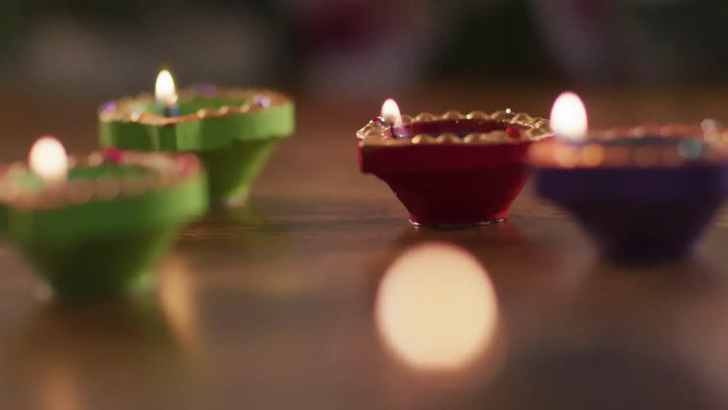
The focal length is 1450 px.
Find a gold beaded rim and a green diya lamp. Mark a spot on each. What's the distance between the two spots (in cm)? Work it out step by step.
Gold beaded rim: pixel (155, 119), depth ≈ 51.3 cm
Green diya lamp: pixel (203, 130), depth ≈ 51.4 cm
Gap in the image plane ≈ 1.7 cm
Depth gap = 51.4 − 51.3 = 0.1 cm
Total distance = √(gap in the image plane² + depth gap²) = √(1.7² + 0.1²) = 1.7 cm
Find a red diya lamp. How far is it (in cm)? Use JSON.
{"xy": [451, 162], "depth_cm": 46.9}
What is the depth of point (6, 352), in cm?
39.4
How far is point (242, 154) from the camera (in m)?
0.531
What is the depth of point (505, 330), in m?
0.395
